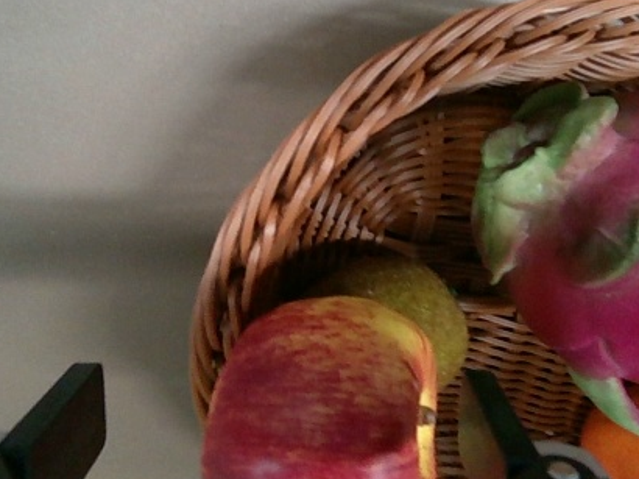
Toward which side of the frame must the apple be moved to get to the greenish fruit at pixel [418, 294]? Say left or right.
right
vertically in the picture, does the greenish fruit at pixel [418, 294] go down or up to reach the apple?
down
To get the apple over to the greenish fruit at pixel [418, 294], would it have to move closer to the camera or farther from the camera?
farther
